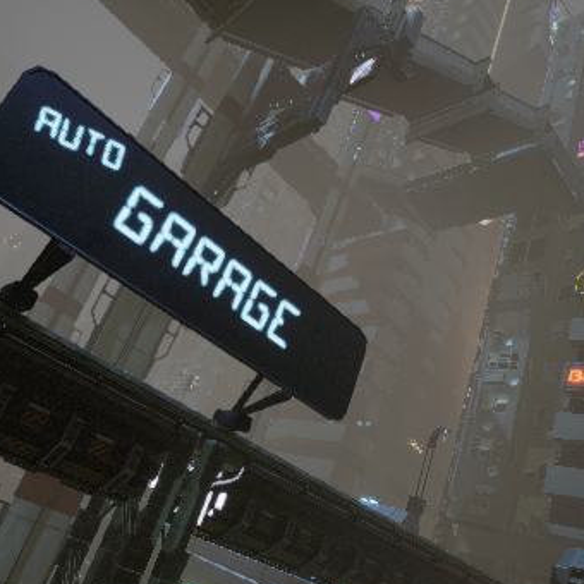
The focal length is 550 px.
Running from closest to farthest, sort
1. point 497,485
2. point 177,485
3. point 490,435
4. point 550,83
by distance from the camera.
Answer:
point 177,485
point 497,485
point 490,435
point 550,83

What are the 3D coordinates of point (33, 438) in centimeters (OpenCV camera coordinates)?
(-455, 259, 930)

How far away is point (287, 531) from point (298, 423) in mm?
34959

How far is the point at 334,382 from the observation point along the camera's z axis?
424 inches

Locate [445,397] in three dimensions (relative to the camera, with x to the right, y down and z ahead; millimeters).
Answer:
(14635, 10297, 52823)

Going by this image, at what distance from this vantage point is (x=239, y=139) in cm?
2485

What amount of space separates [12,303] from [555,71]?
5208 cm

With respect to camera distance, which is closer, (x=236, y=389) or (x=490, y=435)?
(x=490, y=435)

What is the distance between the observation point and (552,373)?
35353mm

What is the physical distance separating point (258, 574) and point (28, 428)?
19.8m

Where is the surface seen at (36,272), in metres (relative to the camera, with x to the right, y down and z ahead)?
(-3.69, -0.27, 7.81)

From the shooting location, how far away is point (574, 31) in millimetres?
50404

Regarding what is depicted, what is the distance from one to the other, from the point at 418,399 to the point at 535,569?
68.7 feet

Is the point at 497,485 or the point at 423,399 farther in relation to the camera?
the point at 423,399

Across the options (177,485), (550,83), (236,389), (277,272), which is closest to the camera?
(277,272)

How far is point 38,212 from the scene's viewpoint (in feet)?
24.0

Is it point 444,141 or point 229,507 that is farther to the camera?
point 444,141

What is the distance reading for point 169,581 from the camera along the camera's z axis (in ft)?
35.4

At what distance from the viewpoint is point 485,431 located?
34.2 metres

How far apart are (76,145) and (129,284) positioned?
2.08m

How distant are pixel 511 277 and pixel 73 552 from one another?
116ft

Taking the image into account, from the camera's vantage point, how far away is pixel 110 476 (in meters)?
10.1

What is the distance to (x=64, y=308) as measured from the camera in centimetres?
3008
